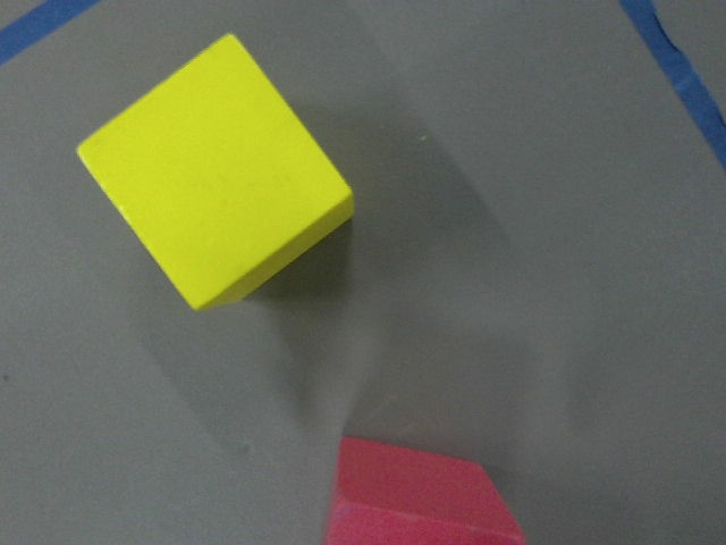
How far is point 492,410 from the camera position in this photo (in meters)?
0.192

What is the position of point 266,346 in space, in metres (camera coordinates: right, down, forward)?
(-0.035, 0.026, 0.190)

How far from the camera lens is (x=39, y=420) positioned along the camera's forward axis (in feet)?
0.618

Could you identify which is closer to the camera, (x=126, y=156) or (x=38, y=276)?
(x=126, y=156)

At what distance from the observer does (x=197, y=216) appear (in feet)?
0.430

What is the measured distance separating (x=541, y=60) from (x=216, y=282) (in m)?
0.141

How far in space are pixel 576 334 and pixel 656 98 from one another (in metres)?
0.091

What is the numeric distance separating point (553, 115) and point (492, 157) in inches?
1.05

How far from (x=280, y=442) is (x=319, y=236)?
7.7 cm

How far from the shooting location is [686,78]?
19.1 cm

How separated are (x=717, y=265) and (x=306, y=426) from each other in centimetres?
16.2

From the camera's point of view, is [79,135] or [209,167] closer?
[209,167]

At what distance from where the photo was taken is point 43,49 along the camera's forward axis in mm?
185

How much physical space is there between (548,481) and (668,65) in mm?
159

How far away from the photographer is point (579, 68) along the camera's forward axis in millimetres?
191

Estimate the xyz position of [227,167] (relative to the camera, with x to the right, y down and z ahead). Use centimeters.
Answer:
(-3.4, -2.7, 13.1)

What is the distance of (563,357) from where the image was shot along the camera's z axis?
193mm

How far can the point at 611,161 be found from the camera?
192mm

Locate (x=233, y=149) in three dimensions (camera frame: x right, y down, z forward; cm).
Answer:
(-3.2, -3.1, 13.1)

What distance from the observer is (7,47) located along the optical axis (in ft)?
0.606

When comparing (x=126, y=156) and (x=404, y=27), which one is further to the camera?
(x=404, y=27)
